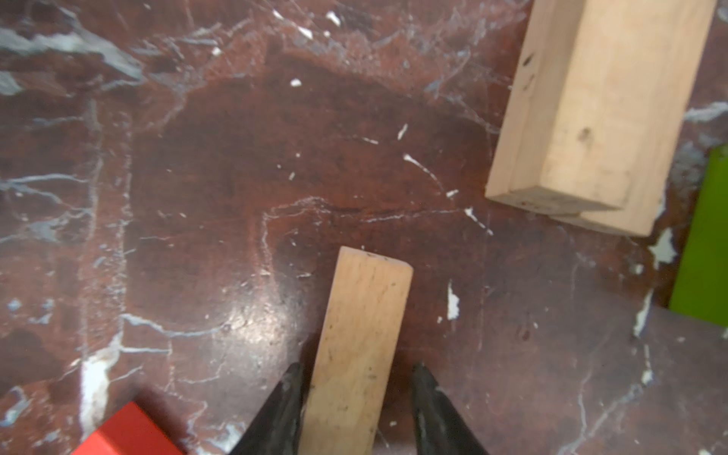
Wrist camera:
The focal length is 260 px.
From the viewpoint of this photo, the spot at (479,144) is 96 millimeters away.
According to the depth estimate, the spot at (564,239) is 98 millimeters from the camera.
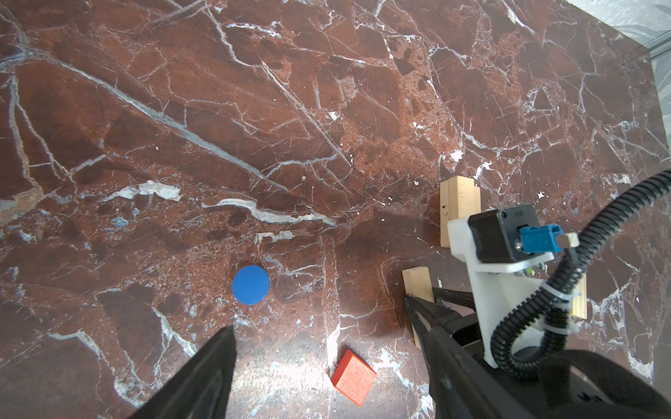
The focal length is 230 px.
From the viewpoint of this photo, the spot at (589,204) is 384 millimeters away.
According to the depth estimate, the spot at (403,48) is 317 millimeters from the camera.
